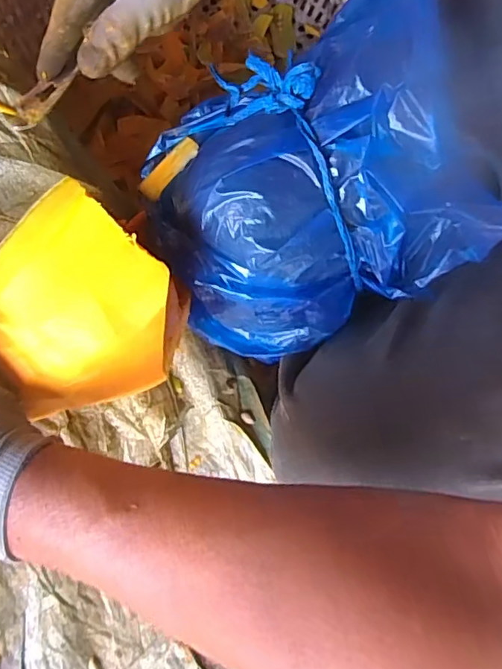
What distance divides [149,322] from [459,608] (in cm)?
18.0

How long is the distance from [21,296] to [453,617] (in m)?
0.242

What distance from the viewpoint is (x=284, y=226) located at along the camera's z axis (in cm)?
30.5

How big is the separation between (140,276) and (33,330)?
71mm

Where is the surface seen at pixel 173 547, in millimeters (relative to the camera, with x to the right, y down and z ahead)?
(-36, 82, 251)

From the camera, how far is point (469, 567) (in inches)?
8.78

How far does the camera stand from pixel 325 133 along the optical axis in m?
0.300

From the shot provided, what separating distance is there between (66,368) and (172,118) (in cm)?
50.2

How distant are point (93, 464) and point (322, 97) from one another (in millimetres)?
243

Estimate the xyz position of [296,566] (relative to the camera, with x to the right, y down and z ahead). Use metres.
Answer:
(0.013, 0.079, 0.233)

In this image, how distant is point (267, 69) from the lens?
0.310 meters

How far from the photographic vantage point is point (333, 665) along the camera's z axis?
21.8 centimetres

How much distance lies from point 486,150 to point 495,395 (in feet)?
0.500

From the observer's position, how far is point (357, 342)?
36.5cm

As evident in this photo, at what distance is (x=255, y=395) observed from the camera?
0.449 meters

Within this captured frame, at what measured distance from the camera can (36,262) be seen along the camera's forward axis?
301 mm

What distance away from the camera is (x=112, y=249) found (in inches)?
11.58

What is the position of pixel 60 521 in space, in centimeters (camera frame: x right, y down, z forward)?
(-9.4, 8.4, 27.4)
